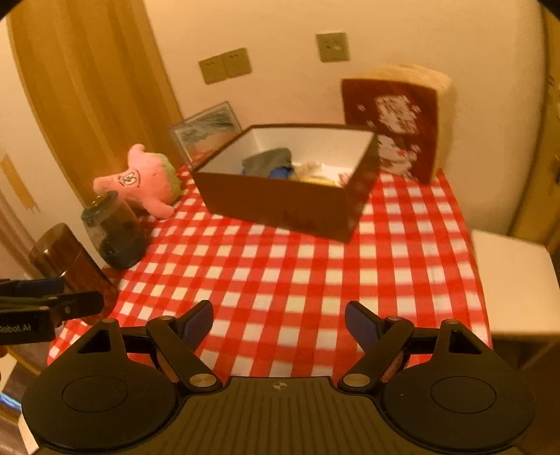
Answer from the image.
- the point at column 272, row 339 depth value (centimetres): 34.8
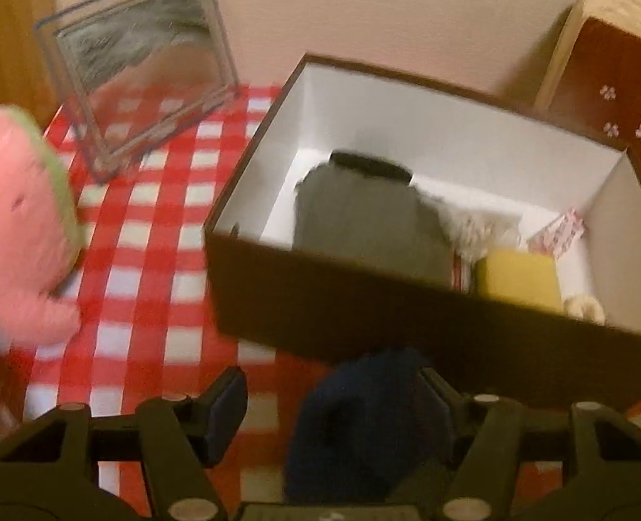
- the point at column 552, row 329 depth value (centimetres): 25.0
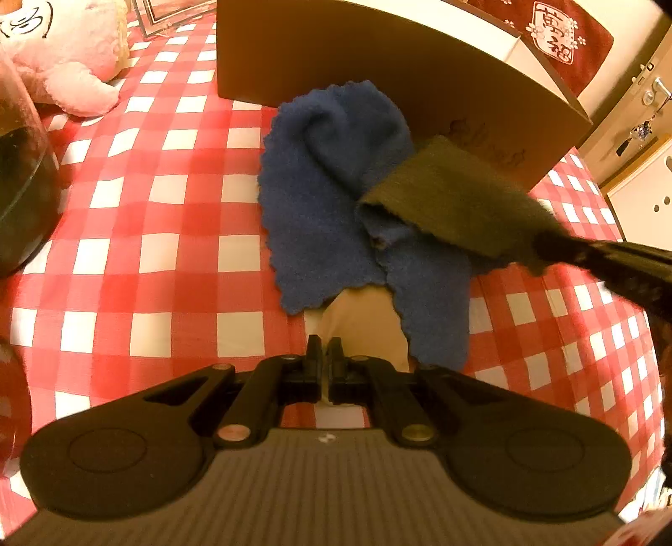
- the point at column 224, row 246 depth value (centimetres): 19.8
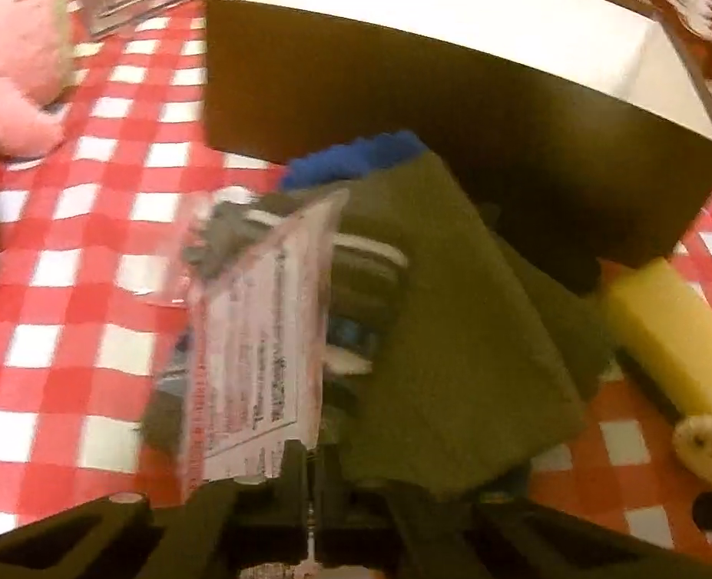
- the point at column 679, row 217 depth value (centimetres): 33.2
